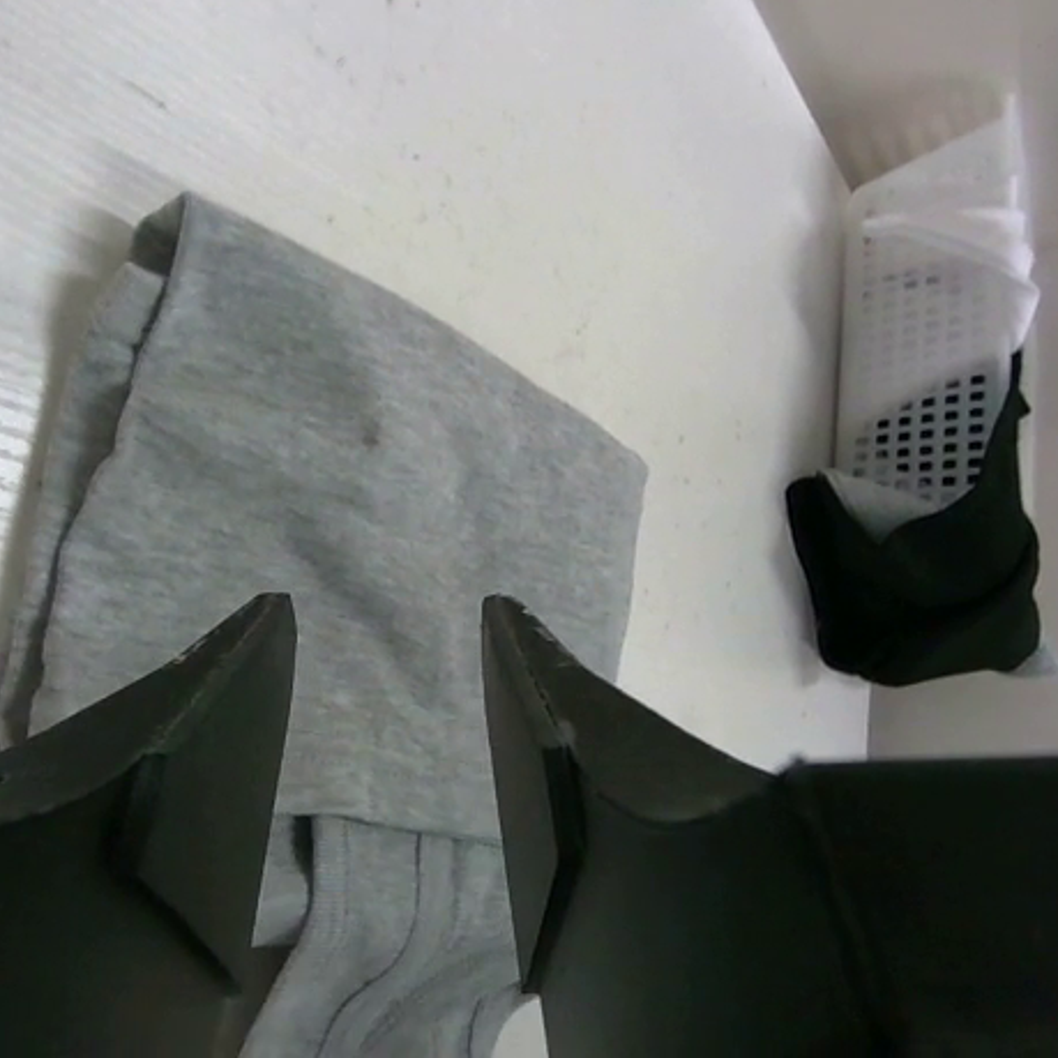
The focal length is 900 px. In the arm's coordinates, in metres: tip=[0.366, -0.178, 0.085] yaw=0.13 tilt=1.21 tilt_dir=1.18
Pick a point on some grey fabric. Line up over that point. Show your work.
Grey fabric: at (273, 425)
Where the gripper would land: (160, 611)
Error right in the image ~ 0.018 m
Error up in the image ~ 0.040 m
Image right, in the arm's axes = (cos(yaw), sin(yaw)) = (cos(0.13), sin(0.13)) = (0.992, 0.130)
Image up, in the arm's axes = (-sin(yaw), cos(yaw)) = (-0.130, 0.992)
Move = error right * image right + error up * image up = 0.018 * (0.992, 0.130) + 0.040 * (-0.130, 0.992) = (0.013, 0.042) m
Goal = tip + move = (0.366, -0.178) + (0.013, 0.042) = (0.379, -0.136) m
Length of the move = sqrt(0.013**2 + 0.042**2) = 0.044 m
Already lined up (within 0.02 m)? 0.044 >= 0.02, so no
